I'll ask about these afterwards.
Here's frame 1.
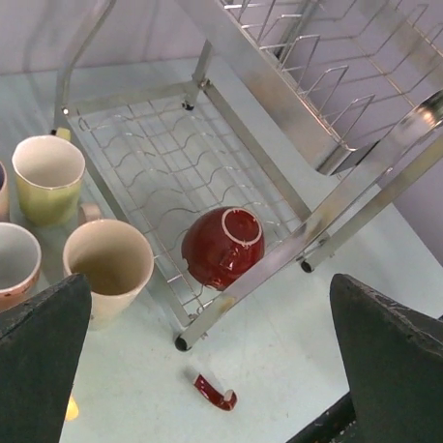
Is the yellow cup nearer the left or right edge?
Left.
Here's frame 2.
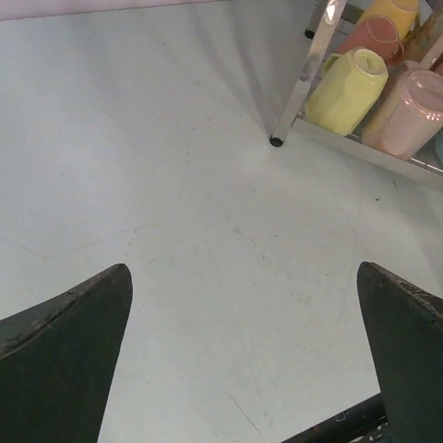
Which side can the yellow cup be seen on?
Right.
